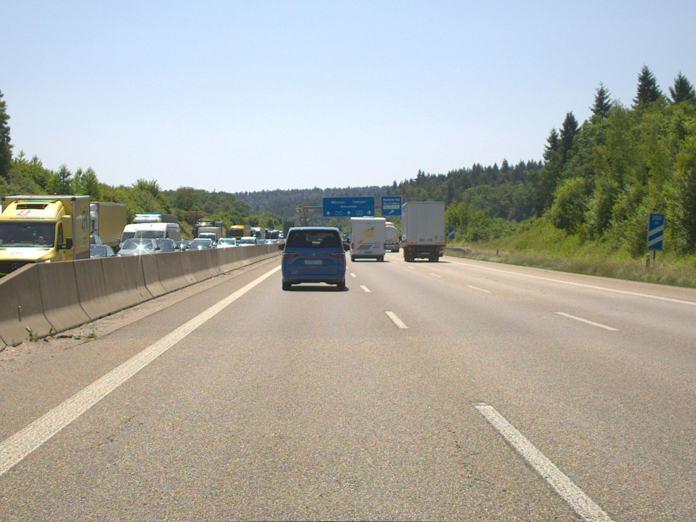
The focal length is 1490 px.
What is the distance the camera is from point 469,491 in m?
8.93

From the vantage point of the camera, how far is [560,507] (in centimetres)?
830

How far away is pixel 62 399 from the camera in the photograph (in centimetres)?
1373

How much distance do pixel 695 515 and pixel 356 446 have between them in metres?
3.17

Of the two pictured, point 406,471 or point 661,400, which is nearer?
point 406,471

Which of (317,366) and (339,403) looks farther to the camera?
(317,366)

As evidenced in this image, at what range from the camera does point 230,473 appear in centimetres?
954

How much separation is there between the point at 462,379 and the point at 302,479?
6751mm

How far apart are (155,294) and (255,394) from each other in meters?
21.4

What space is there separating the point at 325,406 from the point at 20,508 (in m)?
5.25

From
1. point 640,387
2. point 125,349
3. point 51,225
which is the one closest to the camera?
point 640,387

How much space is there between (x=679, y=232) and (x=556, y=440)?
168ft

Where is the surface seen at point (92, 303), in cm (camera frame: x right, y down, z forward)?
(-459, 76, 2679)

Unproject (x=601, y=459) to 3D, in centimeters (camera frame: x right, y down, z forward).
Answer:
(173, 134, 1017)

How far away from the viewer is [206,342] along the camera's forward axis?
68.4ft

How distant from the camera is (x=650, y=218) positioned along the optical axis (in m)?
74.7

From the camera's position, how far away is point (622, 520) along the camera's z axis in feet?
26.3

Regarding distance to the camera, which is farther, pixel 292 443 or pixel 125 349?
pixel 125 349

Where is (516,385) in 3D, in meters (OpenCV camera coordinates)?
(1.71, 1.26, 15.19)

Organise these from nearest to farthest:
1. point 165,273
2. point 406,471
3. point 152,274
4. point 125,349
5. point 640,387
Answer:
point 406,471, point 640,387, point 125,349, point 152,274, point 165,273

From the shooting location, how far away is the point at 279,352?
19.1 metres

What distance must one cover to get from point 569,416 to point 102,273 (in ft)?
56.6

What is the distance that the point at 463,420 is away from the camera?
12.3 m
